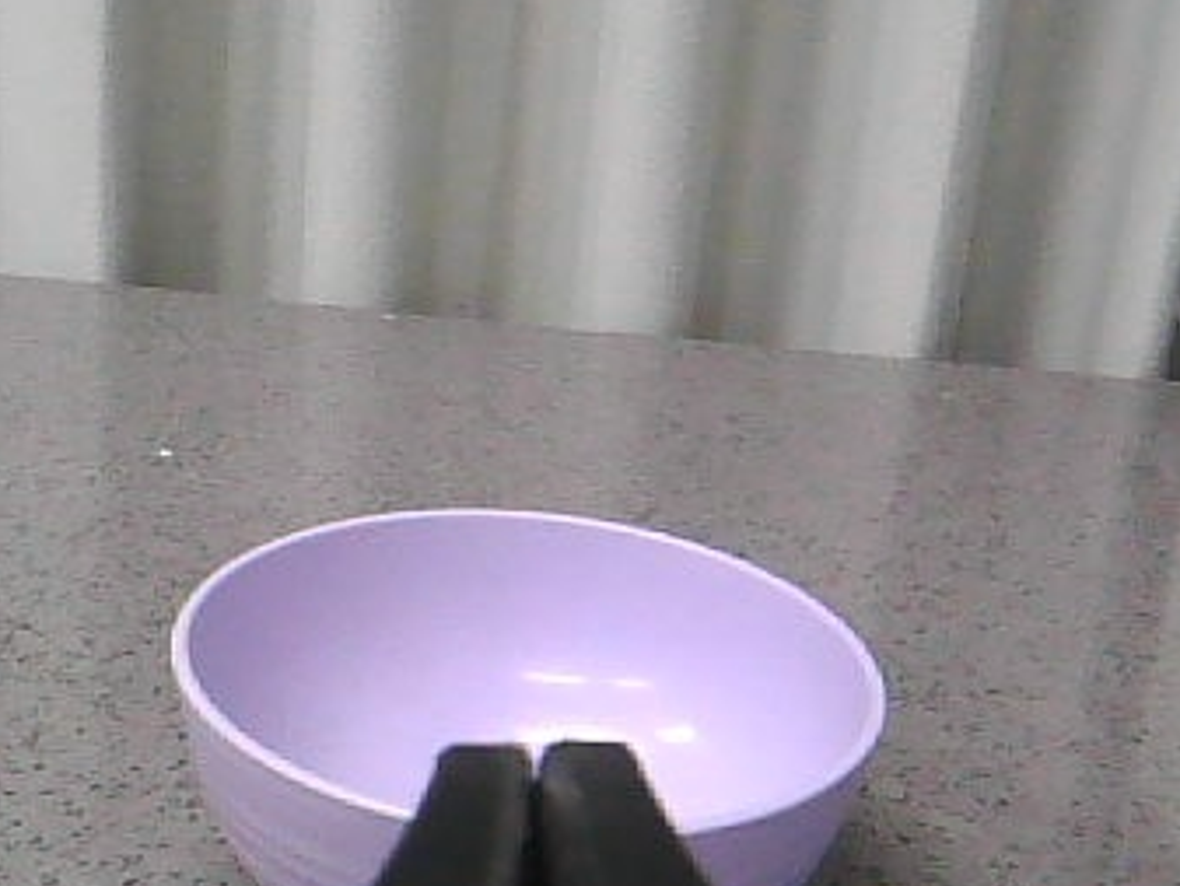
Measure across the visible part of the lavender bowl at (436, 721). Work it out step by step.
Physical span ≈ 12.4 cm
Edge pixels: (192, 728), (882, 710)
Apparent span = √((882 − 192)² + (728 − 710)²) = 690 px
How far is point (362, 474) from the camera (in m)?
0.572
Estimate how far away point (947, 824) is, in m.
0.393
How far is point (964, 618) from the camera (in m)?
0.505
